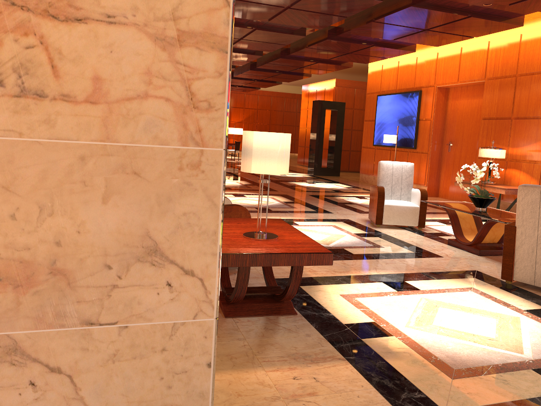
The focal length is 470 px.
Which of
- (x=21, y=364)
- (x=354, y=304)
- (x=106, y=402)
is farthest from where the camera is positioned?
(x=354, y=304)

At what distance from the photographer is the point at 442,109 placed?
1122cm

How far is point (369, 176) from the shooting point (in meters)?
13.9

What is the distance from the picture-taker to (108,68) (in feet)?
4.73

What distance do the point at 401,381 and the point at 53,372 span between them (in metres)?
1.75

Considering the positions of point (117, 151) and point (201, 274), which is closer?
point (117, 151)

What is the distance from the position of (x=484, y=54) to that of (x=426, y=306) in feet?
25.3

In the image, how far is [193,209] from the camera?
1581 millimetres

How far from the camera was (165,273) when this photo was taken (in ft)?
5.17

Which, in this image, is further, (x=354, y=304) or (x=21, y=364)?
(x=354, y=304)

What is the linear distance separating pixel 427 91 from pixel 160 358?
11018mm

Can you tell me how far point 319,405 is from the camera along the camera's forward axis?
2.21 meters

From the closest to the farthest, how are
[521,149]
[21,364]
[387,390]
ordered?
[21,364]
[387,390]
[521,149]

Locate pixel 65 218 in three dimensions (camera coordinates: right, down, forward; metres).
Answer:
(-0.64, 0.11, 1.46)

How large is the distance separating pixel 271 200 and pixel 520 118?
493 cm

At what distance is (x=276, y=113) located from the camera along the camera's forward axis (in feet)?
88.9

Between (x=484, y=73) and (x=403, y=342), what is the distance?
8259mm

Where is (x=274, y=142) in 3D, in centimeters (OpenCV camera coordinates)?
(3, -28, 309)

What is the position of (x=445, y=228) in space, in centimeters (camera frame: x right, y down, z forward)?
(268, 68, 717)

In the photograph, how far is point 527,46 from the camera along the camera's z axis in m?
8.65

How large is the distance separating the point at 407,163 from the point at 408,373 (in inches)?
201

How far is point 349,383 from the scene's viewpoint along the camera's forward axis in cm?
243

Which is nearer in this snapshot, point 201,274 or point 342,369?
point 201,274
